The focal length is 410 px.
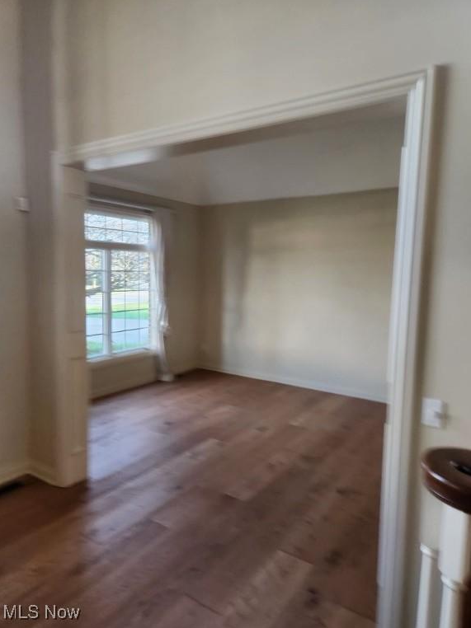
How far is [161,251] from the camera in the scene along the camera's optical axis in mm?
5626

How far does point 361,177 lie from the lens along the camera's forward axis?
4.83 meters

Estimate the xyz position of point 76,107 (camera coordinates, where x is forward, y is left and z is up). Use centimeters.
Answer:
(262, 102, 133)

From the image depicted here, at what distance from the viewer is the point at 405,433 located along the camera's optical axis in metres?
1.61

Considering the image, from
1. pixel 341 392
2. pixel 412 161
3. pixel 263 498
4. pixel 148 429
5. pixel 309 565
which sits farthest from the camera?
pixel 341 392

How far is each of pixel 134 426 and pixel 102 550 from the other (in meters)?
1.87

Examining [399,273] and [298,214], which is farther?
[298,214]

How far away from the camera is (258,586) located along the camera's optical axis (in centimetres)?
206

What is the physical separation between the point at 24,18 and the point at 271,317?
4.23 metres

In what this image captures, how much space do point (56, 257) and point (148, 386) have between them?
3066 mm

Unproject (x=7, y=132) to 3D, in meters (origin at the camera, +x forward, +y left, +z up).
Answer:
(2.88, 1.62, 1.29)

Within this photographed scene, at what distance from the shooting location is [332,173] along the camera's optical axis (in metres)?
4.89

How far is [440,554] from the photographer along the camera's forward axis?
0.88m

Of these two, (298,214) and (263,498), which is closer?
(263,498)

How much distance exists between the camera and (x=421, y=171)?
1.51m

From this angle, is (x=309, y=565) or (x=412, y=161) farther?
(x=309, y=565)

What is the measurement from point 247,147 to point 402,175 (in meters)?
3.31

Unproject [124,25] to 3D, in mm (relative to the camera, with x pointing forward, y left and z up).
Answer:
(2329, 637, 1649)

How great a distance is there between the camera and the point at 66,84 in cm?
267

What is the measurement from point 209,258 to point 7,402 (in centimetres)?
398

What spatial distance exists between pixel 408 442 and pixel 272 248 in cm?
446

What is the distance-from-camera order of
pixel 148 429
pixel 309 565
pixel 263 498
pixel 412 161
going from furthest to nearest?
pixel 148 429 > pixel 263 498 > pixel 309 565 > pixel 412 161

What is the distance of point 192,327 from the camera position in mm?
6512
